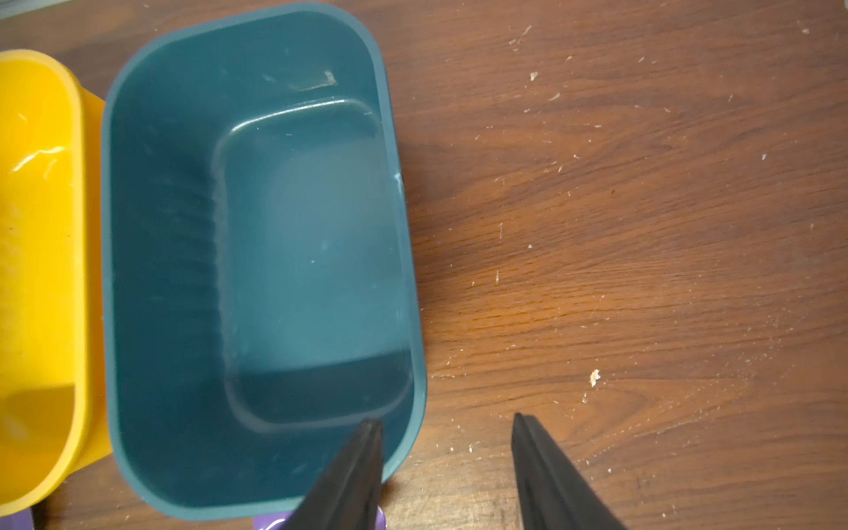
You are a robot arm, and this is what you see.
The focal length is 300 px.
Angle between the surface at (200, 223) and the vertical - 16°
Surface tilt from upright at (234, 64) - 11°
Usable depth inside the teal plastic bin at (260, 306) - 6.6 cm
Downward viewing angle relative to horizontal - 81°
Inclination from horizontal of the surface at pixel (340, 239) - 1°
